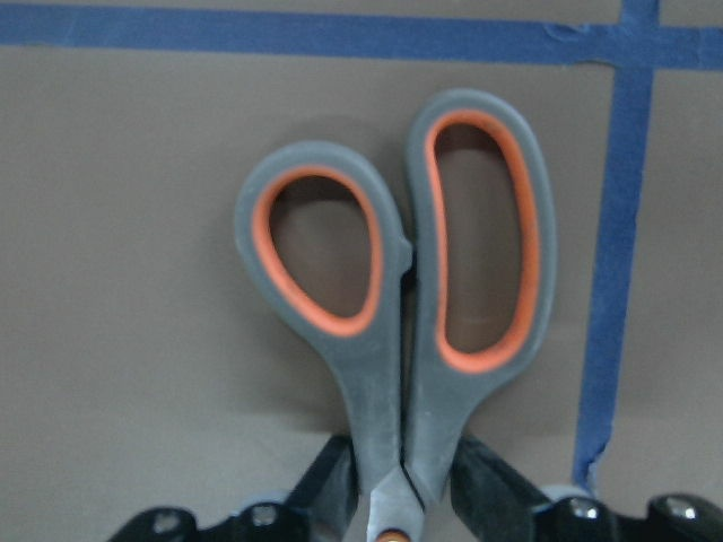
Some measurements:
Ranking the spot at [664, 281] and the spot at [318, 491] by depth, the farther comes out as the spot at [664, 281].
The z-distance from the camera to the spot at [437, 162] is 13.2cm.
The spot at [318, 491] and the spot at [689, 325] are 10.6cm apart.
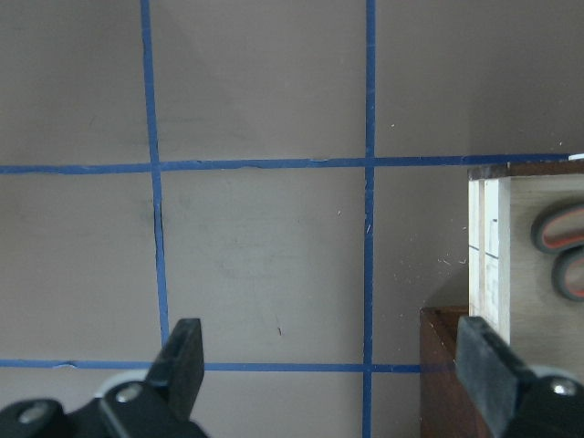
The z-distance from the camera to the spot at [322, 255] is 48.0cm.
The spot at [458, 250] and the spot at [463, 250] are 0.5cm apart.
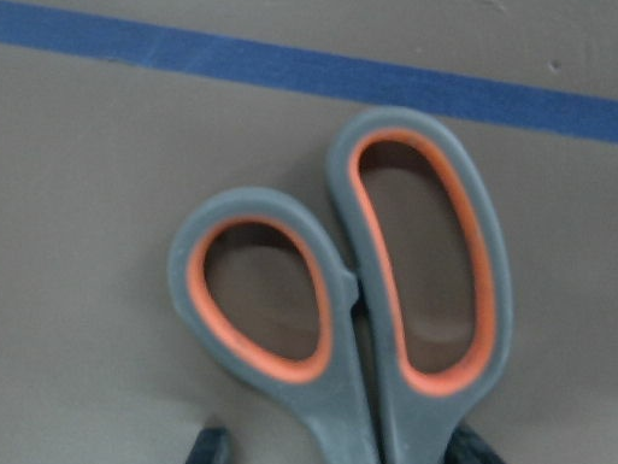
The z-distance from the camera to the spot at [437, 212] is 13.9cm.
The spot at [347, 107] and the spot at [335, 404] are 7.3cm apart.
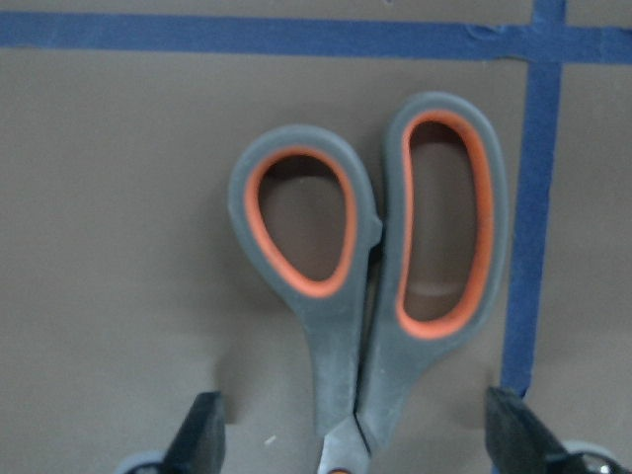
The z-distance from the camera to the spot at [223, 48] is 13.1cm.
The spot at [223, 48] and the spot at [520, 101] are 8.7cm apart.
